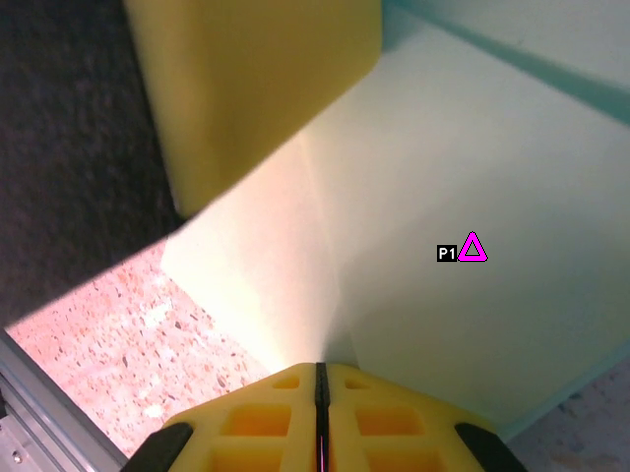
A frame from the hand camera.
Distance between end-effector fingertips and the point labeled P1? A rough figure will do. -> 5 centimetres.
